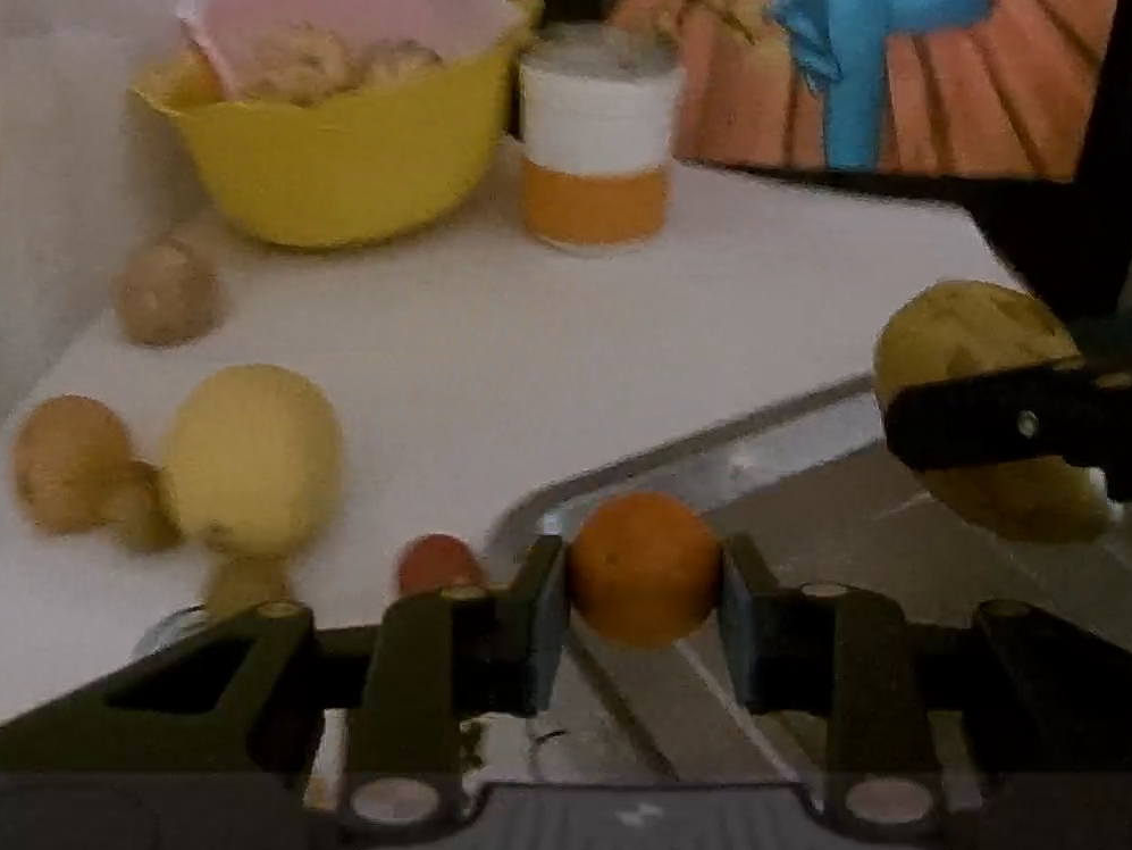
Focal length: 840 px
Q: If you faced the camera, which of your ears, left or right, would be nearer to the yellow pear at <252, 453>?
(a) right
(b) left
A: a
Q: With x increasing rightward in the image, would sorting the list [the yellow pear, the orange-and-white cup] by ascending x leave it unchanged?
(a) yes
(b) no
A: a
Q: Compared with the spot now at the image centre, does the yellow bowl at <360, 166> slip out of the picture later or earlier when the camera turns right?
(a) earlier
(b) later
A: a
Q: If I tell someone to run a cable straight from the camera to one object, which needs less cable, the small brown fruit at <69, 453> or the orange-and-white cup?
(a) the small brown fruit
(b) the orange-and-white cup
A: a
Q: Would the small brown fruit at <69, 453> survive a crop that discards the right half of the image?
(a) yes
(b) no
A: a
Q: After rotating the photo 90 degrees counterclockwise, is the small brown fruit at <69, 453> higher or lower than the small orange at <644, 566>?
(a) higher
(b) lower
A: b
